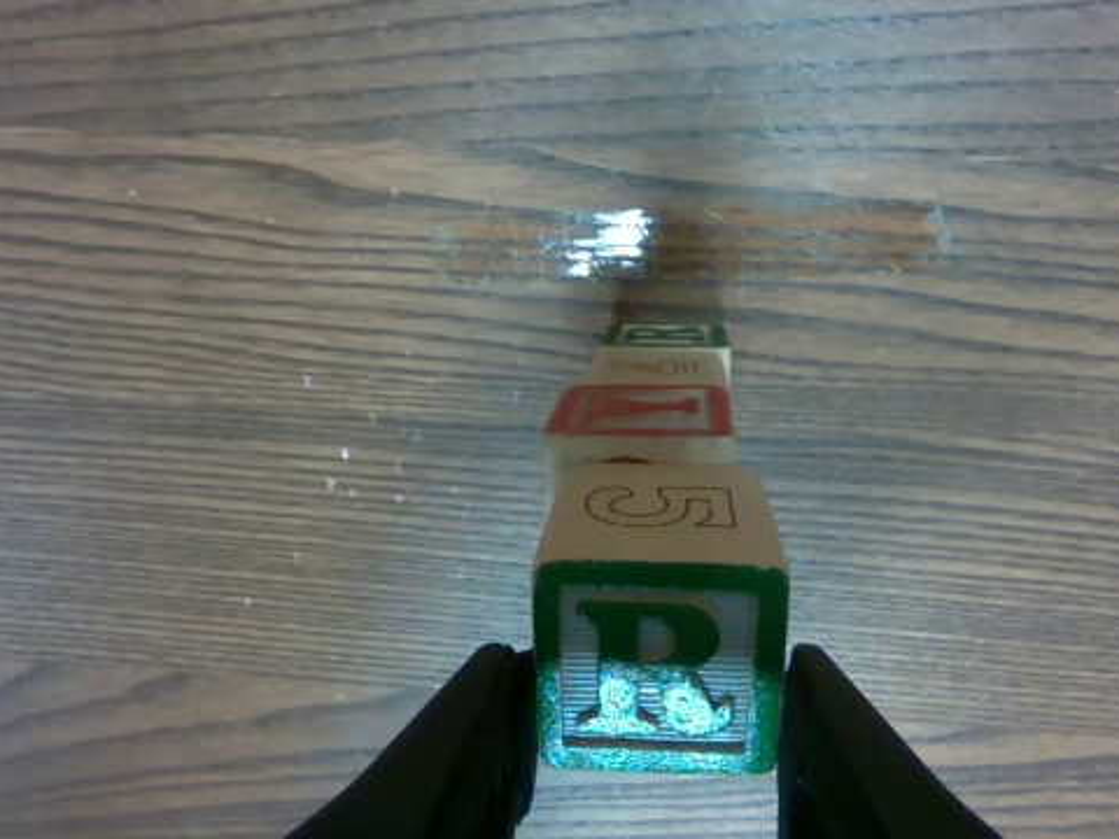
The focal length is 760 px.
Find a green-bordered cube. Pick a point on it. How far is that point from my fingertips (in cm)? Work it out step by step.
Where the fingertips would meet: at (625, 690), depth ≈ 9.5 cm
Green-bordered cube: at (663, 572), depth ≈ 8.8 cm
Forward = object depth - fingertip depth = 8.8 - 9.5 = -0.7 cm
Right of the fingertips ≈ 0.4 cm
Down from the fingertips ≈ -1.6 cm
Distance = √(forward² + right² + down²) = √((-0.7)² + 0.4² + (-1.6)²) = 1.8 cm
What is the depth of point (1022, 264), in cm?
18.9
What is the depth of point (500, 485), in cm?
21.7
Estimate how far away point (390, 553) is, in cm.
22.6
